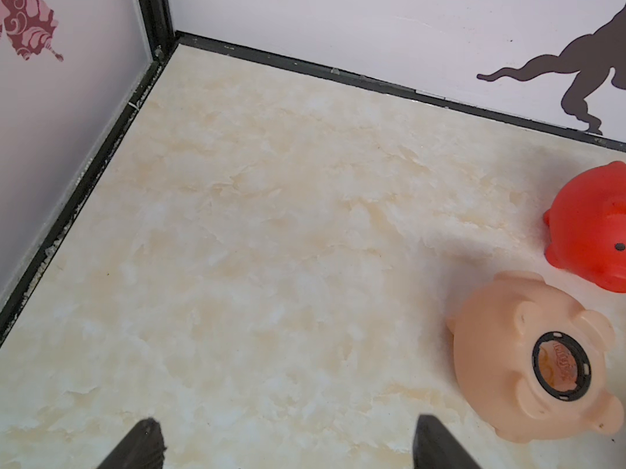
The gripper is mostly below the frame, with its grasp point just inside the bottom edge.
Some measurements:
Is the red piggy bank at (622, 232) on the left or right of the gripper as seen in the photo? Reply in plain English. Easy: right.
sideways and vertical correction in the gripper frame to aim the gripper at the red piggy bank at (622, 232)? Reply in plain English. You'd move 30.4 centimetres to the right and 8.0 centimetres down.
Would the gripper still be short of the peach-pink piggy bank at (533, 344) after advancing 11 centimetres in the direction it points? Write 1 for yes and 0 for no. 1
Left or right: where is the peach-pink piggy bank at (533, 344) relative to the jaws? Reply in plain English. Right, as far as I can tell.
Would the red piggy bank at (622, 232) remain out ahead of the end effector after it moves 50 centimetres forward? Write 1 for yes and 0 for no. 0
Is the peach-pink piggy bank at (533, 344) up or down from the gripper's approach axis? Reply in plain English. It's down in the gripper's frame.
